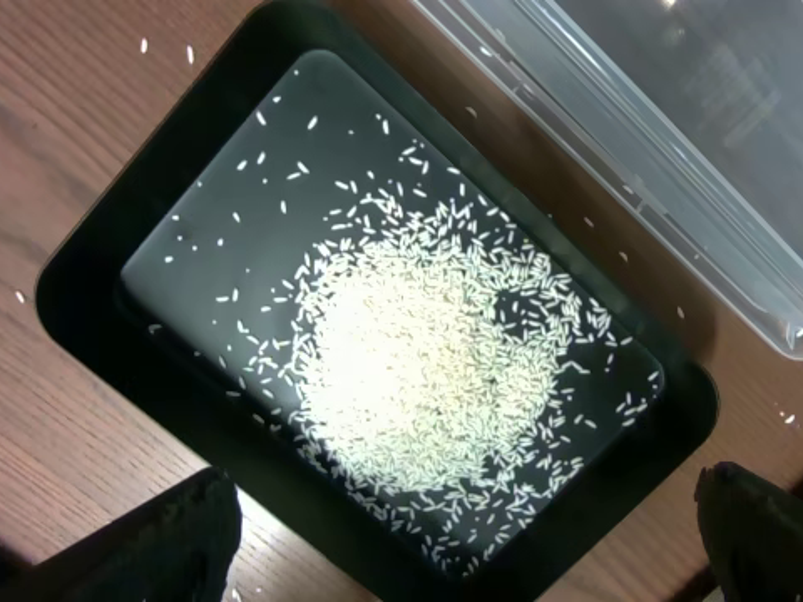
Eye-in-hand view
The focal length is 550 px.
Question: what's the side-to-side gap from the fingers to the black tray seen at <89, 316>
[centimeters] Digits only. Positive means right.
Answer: -17.6

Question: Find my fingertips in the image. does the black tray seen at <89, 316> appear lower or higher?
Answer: higher

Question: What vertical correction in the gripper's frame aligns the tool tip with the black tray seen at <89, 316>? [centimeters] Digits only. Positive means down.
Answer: 4.6

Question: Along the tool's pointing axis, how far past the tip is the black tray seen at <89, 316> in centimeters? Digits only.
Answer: 15.4

